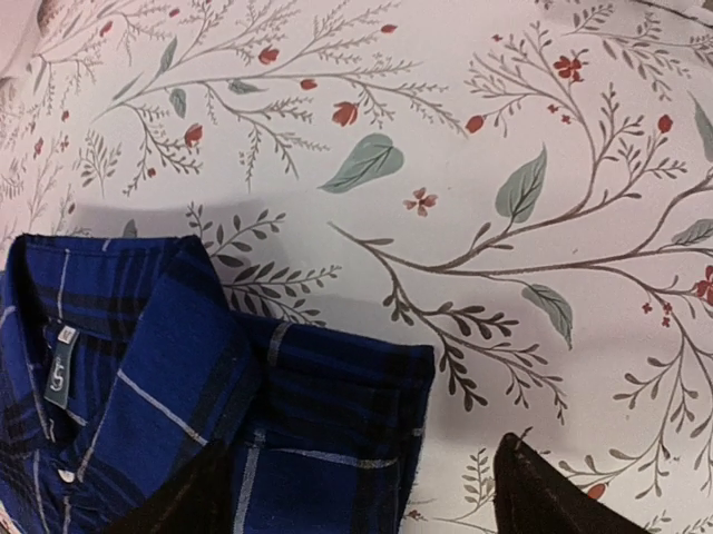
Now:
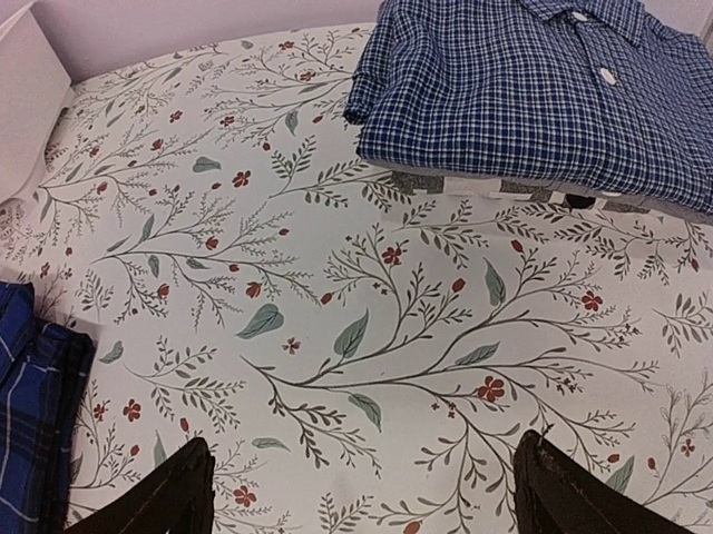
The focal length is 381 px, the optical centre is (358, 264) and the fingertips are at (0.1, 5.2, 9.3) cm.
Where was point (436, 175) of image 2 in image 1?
out of view
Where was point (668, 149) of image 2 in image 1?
out of view
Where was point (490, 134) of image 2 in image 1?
out of view
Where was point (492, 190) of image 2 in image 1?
[693, 4]
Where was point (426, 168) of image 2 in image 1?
out of view
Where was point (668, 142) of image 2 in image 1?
out of view
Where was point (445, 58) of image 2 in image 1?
out of view
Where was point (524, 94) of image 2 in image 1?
out of view
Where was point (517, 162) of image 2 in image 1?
out of view
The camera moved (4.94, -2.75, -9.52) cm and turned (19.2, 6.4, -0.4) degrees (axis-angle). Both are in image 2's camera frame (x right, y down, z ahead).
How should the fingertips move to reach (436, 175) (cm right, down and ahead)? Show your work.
Same point in image 1: out of view, so can't triangulate
Depth by eye ≈ 22.2 cm
Right of the camera ≈ 4.7 cm
Down from the camera ≈ -5.4 cm
Offset = (right, down, depth) - fingertips = (4.7, -5.4, 22.2) - (0.1, 5.2, 9.3) = (4.6, -10.6, 12.9) cm
Is that point where the fingertips would close? no
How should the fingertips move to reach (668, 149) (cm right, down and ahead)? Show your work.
Same point in image 1: out of view, so can't triangulate
Depth by eye ≈ 16.1 cm
Right of the camera ≈ 17.9 cm
Down from the camera ≈ -6.6 cm
Offset = (right, down, depth) - fingertips = (17.9, -6.6, 16.1) - (0.1, 5.2, 9.3) = (17.8, -11.8, 6.8) cm
Is that point where the fingertips would close? no
